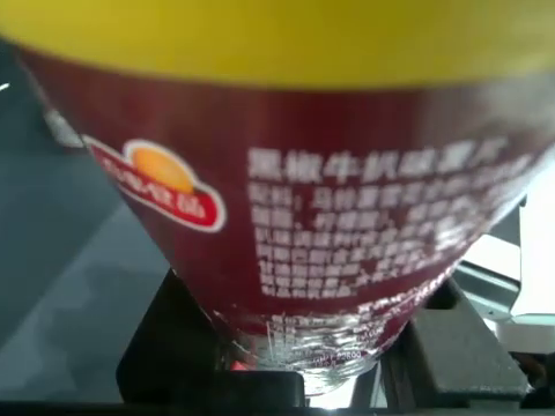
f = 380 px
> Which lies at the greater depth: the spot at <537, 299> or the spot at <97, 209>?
The spot at <537, 299>.
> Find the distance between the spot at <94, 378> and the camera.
22.6 centimeters.
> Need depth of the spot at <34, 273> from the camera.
25.8 centimeters.
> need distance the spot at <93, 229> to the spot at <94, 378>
10.8 centimeters.
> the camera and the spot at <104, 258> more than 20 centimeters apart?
Yes.
